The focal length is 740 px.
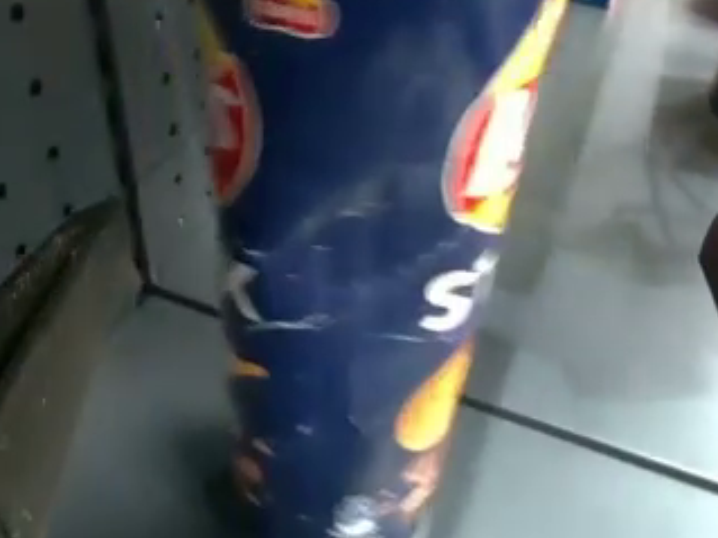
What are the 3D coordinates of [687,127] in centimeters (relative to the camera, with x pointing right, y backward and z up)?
(20.6, -46.1, 8.9)

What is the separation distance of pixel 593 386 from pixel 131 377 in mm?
182

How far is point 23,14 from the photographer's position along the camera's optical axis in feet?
0.720

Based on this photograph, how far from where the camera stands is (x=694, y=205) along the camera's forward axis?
398 mm

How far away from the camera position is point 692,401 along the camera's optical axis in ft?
0.964

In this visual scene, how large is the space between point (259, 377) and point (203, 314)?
0.147 m

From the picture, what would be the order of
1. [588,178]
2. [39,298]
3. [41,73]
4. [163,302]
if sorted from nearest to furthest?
[39,298]
[41,73]
[163,302]
[588,178]

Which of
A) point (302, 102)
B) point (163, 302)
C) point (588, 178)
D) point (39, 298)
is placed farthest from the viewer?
point (588, 178)

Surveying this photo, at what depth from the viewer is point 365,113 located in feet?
0.401

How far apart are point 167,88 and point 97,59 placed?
0.156ft

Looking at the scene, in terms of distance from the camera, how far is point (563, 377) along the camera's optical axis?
297mm

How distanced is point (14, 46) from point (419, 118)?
0.502 feet

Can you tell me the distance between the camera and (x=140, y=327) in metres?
0.303

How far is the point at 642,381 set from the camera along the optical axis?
0.299 meters

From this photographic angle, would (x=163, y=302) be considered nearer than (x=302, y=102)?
No

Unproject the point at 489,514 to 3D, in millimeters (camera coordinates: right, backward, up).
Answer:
(44, -249, -83)

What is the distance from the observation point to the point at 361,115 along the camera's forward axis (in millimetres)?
123

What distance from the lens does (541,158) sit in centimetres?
41.7

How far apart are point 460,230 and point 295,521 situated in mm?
107

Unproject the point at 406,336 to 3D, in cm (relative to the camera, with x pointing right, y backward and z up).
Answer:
(1.0, -15.8, -1.5)

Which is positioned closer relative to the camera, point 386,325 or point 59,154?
point 386,325

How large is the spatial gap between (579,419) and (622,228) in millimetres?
132

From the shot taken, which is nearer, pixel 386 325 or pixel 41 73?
pixel 386 325
